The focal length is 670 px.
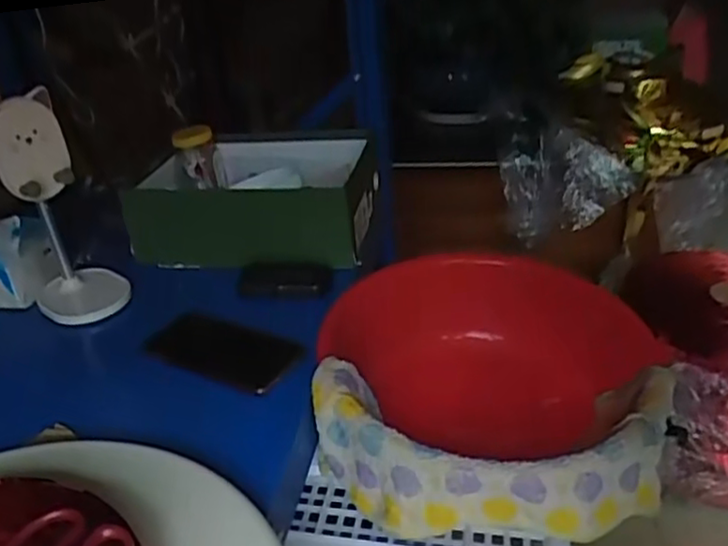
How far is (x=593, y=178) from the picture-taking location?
4.439 feet

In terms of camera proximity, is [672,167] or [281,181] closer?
[281,181]

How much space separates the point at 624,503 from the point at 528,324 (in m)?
0.272

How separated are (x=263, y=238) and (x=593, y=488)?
48.6 centimetres

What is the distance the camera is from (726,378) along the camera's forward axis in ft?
3.583

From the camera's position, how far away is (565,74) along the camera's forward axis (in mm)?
1503

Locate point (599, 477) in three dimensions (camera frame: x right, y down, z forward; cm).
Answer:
(18.6, 16.2, 54.3)

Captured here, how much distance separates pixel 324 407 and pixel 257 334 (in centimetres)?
12.1

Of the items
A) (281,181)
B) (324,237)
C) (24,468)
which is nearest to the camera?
(24,468)

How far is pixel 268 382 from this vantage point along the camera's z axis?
25.16 inches

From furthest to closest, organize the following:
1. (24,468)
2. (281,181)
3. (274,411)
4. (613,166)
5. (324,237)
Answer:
(613,166) > (281,181) > (324,237) > (274,411) > (24,468)

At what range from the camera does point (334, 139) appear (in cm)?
93.2

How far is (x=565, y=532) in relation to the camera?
21.95 inches

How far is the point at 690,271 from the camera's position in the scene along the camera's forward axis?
1281 mm

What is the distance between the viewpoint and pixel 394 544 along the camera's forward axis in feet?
2.019

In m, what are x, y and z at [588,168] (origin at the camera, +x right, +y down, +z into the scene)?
(0.444, -0.207, 1.350)

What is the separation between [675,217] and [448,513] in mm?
1108

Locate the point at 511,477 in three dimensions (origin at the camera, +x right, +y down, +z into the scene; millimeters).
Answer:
(116, 162, 535)

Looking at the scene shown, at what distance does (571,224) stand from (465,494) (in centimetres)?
91.5

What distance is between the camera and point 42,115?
2.391 feet

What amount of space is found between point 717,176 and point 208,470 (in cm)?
128.9

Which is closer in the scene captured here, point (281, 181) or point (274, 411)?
point (274, 411)

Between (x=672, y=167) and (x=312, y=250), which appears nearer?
(x=312, y=250)
